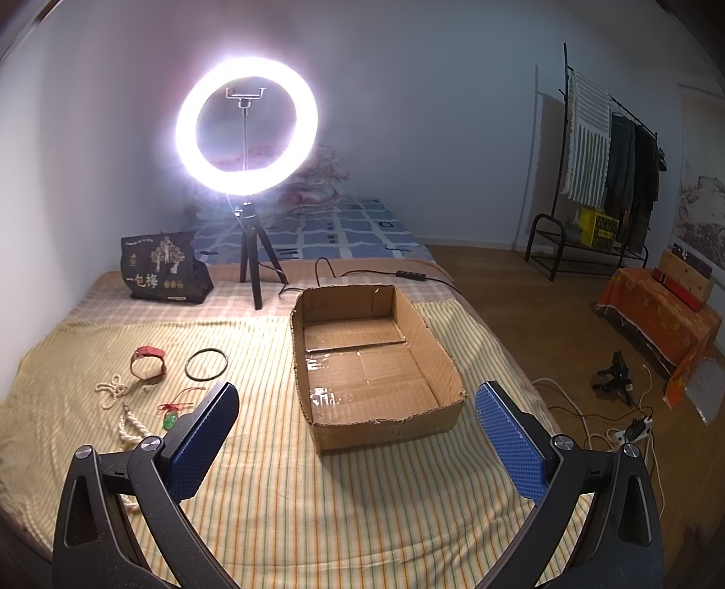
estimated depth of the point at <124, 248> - 474 mm.
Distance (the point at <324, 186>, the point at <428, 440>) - 1149 mm.
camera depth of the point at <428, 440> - 283 mm.
